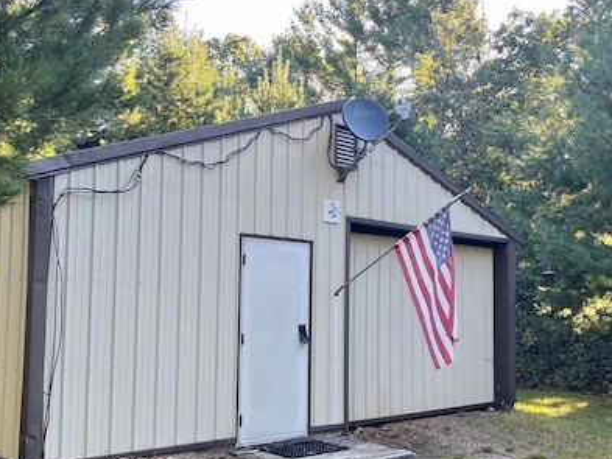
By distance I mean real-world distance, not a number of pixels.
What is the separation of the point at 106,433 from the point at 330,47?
17.3 meters

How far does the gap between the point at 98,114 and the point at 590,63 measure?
8262 millimetres

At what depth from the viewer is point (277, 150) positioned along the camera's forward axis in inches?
246

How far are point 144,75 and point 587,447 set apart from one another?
35.1 ft

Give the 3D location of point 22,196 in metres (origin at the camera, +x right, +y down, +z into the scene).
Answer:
(-1.96, -0.23, 4.72)

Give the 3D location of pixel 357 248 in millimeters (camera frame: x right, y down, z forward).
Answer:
(519, 194, 7113)

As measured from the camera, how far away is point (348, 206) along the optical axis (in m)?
6.84

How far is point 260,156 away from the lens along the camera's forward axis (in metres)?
6.10

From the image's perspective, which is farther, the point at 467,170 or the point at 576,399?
the point at 467,170

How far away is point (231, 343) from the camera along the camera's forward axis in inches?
224

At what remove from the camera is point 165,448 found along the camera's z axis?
517 centimetres

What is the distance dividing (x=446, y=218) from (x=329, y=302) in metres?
1.31

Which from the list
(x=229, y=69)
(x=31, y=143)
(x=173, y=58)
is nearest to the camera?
(x=31, y=143)

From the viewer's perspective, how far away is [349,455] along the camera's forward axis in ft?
18.1

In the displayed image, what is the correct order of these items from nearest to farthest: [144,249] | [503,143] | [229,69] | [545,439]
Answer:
[144,249]
[545,439]
[503,143]
[229,69]

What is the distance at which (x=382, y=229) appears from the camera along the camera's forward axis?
7.30m

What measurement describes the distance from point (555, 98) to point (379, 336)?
10.3m

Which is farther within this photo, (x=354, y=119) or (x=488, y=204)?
(x=488, y=204)

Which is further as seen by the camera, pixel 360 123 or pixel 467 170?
pixel 467 170

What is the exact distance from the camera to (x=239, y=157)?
19.4 feet

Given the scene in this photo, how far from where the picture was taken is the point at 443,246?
617 centimetres

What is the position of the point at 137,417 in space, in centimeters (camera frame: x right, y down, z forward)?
(-125, 140, 504)

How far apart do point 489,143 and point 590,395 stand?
8813mm
